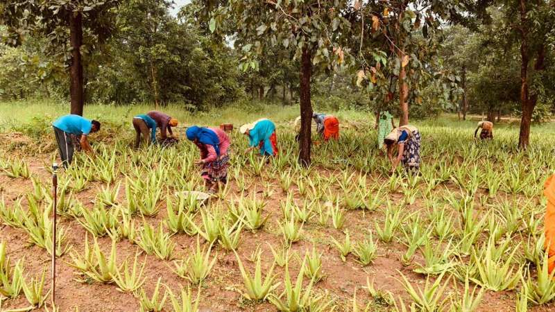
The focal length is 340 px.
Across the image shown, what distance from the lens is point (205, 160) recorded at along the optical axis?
15.1ft

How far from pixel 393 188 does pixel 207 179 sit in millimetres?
2753

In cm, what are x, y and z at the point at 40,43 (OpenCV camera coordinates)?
(-1257, -598, 1788)

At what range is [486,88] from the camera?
984 cm

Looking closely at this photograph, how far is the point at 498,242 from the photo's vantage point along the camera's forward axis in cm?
345

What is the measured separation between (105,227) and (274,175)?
8.76 feet

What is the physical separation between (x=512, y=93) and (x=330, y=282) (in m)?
9.65

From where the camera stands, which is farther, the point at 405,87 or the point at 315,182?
the point at 405,87

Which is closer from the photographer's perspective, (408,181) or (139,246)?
(139,246)

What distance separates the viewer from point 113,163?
17.3ft

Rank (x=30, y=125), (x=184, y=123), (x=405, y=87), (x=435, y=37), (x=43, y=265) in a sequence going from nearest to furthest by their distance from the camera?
(x=43, y=265), (x=435, y=37), (x=405, y=87), (x=30, y=125), (x=184, y=123)

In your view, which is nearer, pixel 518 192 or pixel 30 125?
pixel 518 192

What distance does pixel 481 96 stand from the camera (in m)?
10.1

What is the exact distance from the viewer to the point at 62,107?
1240cm

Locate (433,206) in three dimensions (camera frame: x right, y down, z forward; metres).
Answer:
(1.81, 0.58, 3.89)

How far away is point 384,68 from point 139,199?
12.8 ft

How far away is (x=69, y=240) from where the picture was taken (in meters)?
3.32

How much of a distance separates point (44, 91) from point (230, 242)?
2573cm

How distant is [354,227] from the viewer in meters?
3.89

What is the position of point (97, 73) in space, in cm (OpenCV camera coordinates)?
(-889, -410, 1664)

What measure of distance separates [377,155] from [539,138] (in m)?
8.71

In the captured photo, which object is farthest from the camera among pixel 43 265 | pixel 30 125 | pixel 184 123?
pixel 184 123

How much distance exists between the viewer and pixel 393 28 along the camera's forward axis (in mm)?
4977
